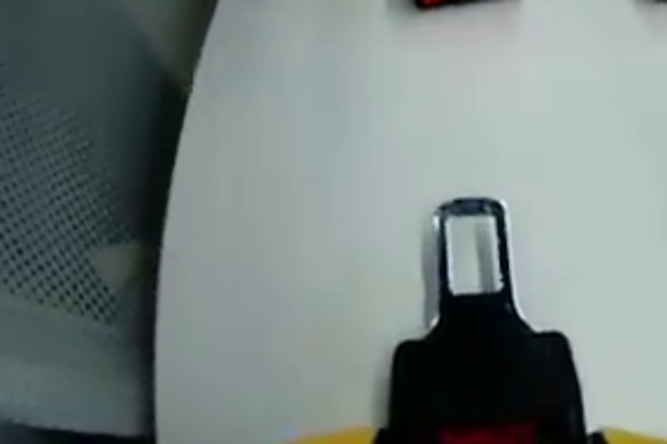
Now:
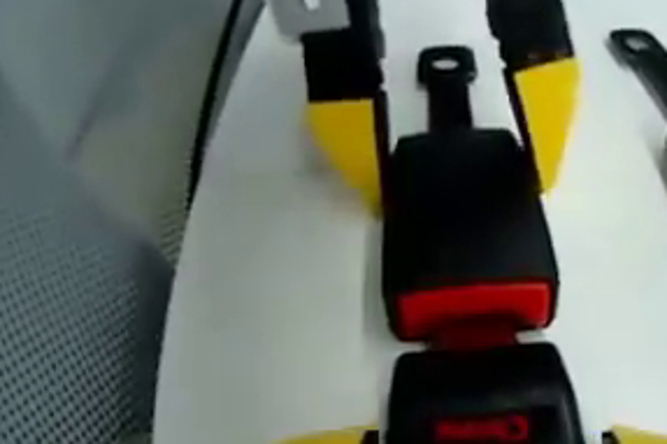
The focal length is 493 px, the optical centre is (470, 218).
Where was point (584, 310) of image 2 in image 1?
[533, 8]
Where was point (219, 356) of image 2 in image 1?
[253, 47]
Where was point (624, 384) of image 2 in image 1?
[561, 53]
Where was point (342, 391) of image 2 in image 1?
[348, 54]
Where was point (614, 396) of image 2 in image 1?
[554, 59]
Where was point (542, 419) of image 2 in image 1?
moved
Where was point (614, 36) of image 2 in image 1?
out of view
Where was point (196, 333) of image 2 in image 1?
[235, 37]
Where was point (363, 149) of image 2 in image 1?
out of view
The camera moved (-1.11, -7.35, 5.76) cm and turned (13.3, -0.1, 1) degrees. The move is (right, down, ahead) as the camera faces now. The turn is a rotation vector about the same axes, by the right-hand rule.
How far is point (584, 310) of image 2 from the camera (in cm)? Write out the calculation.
Same point in image 1: (533, 8)
Lens distortion: too large to triangulate
Depth by eye ≈ 15.7 cm
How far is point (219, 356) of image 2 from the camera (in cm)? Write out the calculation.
Same point in image 1: (253, 47)
Lens distortion: too large to triangulate
Depth by eye ≈ 14.5 cm
